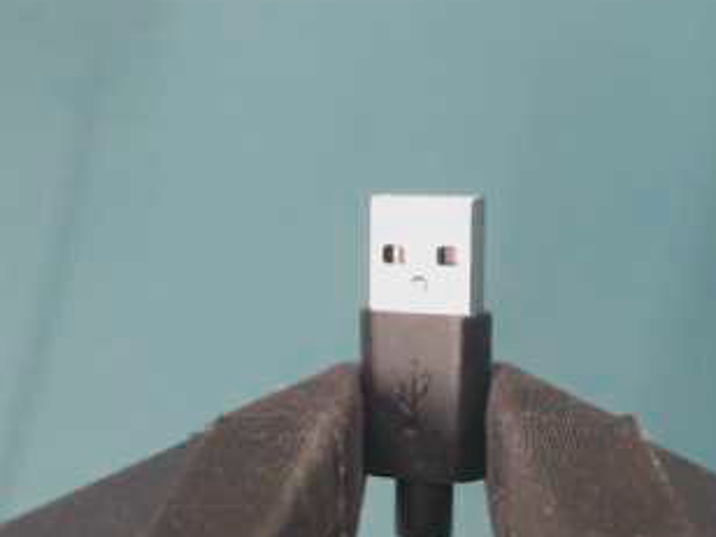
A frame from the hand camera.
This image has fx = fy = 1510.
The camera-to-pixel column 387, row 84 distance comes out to 28.8 cm.
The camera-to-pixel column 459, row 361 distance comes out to 15.6 cm.
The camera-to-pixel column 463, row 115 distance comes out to 29.2 cm.
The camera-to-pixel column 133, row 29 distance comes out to 27.6 cm.
